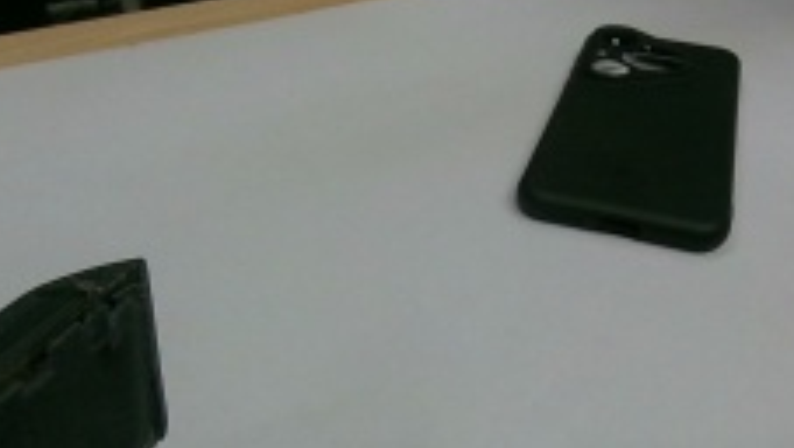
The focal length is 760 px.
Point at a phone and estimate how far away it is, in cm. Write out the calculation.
Pixel: (631, 138)
Edges: (551, 116), (732, 154)
Size in pixels = √((732 - 551)² + (154 - 116)²) = 185 px
True size ≈ 7.3 cm
Distance = focal length · true size / size in pixels = 760 · 7.3 / 185 = 30.0 cm
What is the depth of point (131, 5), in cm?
156.3
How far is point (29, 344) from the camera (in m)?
0.068
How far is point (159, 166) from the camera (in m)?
0.293
